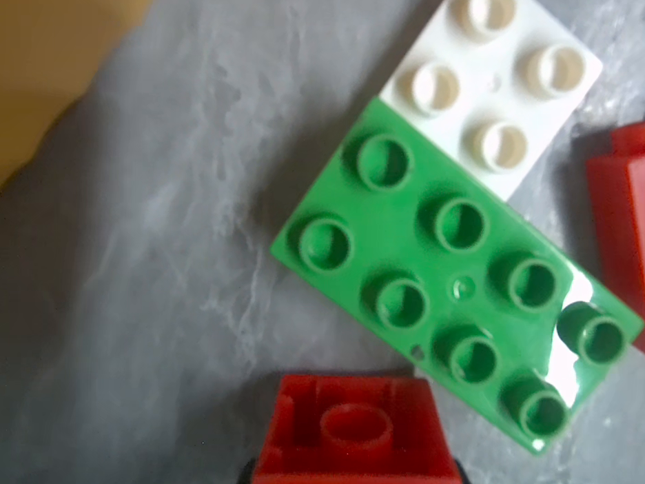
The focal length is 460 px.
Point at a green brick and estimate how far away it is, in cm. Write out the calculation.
Position in the image: (400, 234)
Endpoints: (321, 174), (596, 385)
Span in the image = √((596 − 321)² + (385 − 174)²) = 347 px
Actual span ≈ 6.4 cm
Depth = focal length × actual span / span in the image = 460 × 6.4 / 347 = 8.5 cm
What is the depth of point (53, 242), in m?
0.098
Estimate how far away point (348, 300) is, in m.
0.083
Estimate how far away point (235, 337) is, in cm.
10.2
